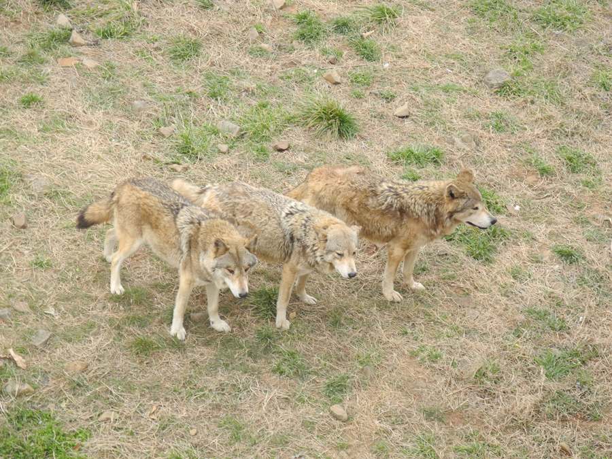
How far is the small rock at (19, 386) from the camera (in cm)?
675.0
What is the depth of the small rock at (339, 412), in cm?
709.0
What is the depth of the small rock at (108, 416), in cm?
671.5
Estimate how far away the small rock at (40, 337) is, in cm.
739.5
